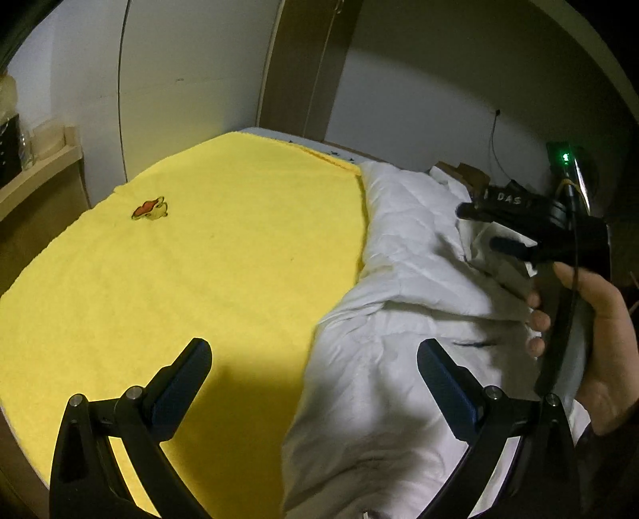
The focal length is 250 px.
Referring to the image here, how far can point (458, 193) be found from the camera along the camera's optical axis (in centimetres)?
47.9

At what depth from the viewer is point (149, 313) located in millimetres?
190

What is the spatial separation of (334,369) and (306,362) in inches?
1.49

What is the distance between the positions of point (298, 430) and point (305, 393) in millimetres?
28

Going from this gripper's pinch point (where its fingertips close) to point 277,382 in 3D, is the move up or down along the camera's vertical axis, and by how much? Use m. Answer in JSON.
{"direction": "down", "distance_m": 0.056}

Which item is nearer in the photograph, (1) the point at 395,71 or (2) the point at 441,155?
(1) the point at 395,71

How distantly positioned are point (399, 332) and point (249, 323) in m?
0.134

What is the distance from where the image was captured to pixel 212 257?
25.2cm

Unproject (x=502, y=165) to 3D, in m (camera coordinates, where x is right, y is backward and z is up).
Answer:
(1.444, -1.362, 0.789)

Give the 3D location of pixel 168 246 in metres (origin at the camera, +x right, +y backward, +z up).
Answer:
(-0.171, -0.250, 0.026)

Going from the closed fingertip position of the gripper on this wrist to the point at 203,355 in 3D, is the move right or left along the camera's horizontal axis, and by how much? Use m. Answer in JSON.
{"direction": "left", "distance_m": 0.049}

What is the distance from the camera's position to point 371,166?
17.74 inches

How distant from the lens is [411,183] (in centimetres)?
43.8

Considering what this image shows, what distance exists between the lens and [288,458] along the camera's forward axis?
0.406ft

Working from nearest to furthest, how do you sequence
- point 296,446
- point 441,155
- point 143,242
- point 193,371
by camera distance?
point 193,371, point 296,446, point 143,242, point 441,155

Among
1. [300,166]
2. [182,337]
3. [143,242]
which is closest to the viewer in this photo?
[182,337]

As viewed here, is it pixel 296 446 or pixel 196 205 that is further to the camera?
pixel 196 205

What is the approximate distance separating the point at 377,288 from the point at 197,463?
0.213 metres

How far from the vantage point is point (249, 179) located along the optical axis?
0.388 meters

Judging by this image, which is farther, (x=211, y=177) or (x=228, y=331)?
(x=211, y=177)

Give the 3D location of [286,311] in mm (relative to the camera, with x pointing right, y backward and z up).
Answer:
(-26, -227, -41)

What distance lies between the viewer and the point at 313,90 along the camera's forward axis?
1.070 m

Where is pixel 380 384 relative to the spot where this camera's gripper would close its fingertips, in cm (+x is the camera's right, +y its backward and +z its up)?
(4.8, -3.1, -5.1)

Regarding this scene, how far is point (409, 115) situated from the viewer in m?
1.453

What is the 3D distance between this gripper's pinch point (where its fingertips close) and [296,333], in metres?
0.087

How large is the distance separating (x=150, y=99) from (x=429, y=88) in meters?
1.766

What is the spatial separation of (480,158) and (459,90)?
54.5cm
